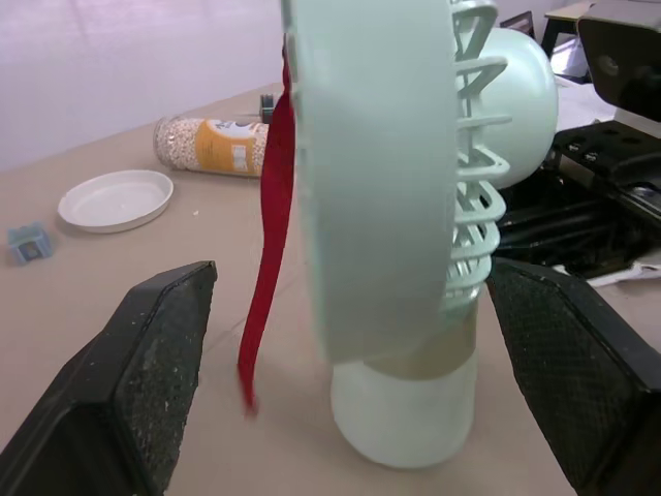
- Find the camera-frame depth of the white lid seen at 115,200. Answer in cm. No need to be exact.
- It's about 41 cm away.
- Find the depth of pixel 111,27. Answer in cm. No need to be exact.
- 64 cm or so.
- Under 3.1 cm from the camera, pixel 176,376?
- No.
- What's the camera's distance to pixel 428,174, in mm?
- The camera is 68 mm from pixel 428,174.
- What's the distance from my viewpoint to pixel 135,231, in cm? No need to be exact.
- 38 cm or so.
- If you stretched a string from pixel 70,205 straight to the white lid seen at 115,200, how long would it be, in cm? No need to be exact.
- Close to 4 cm.
